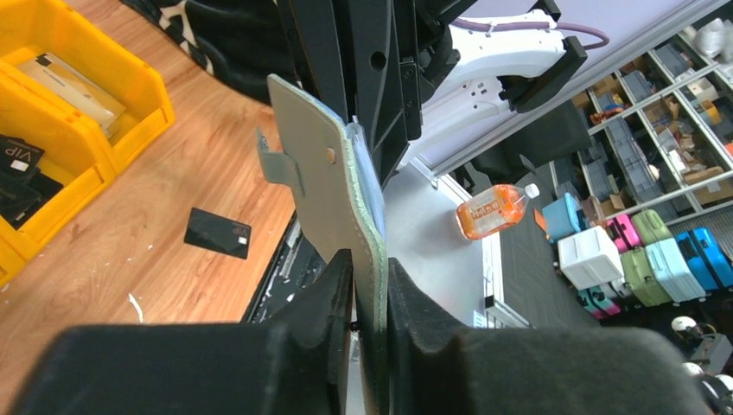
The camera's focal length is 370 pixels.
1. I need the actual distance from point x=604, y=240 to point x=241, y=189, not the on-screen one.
around 3.9 m
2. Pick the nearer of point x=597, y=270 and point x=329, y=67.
point x=329, y=67
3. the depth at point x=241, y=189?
around 0.6 m
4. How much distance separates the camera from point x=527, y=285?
around 3.1 m
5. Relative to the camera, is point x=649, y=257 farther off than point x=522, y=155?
yes
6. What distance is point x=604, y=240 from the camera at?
around 3.6 m
